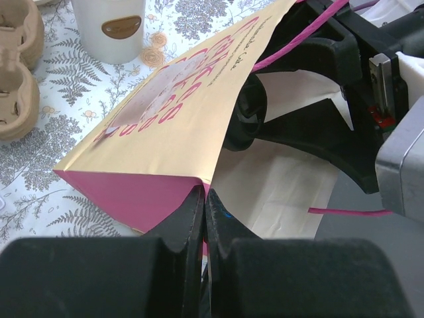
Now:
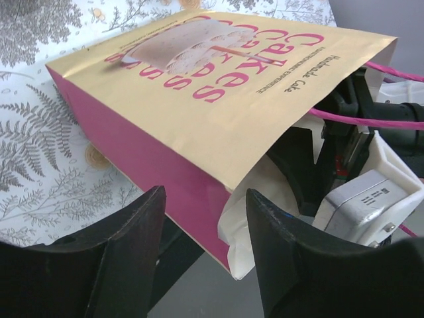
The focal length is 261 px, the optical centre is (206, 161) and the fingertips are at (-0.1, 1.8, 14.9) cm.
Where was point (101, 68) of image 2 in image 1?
[91, 147]
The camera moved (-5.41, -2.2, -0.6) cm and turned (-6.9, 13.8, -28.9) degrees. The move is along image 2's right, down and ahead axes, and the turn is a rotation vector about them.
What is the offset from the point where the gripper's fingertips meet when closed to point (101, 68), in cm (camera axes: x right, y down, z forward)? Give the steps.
Match in image 1: (91, 147)
Lens distortion: small
With the camera's turn undone = (91, 147) rotated by (6.9, -13.8, 28.9) degrees = (38, 31)
Disparity in x = 38 − 101 = -63 px
Pixels from centre = 38 − 206 = -168 px
Depth = (focal length × move right − pixels from centre × move ahead) / disparity = (261 × (-5.41) − (-168) × (-0.6)) / (-63) = (-1412.01 − 100.8) / (-63) = -1512.81 / (-63) = 24.0 cm
Right of the camera ≈ -9.8 cm
Down from the camera ≈ -8.6 cm
Offset = (right, down, depth) − fingertips = (-9.8, -8.6, 24.0) − (-0.1, 1.8, 14.9) = (-9.7, -10.4, 9.1) cm
Is that point where the fingertips would close? no
